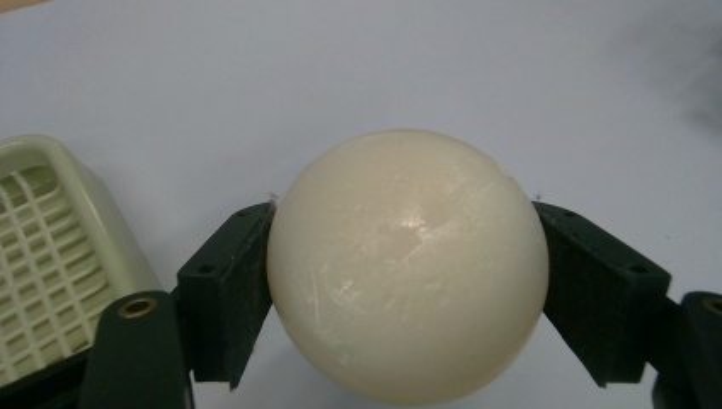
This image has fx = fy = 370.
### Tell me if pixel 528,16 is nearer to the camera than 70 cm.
yep

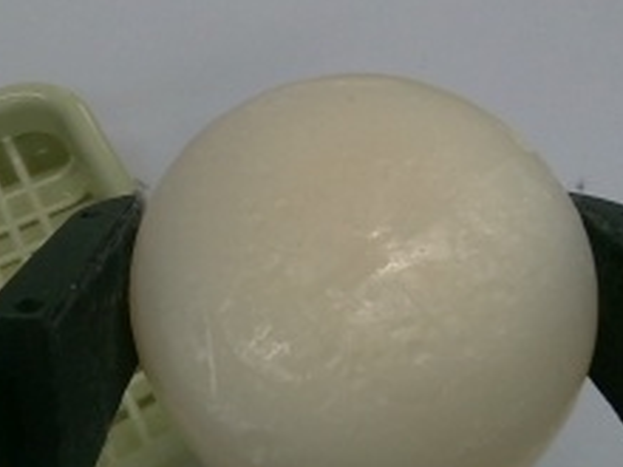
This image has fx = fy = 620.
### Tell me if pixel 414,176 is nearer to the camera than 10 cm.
yep

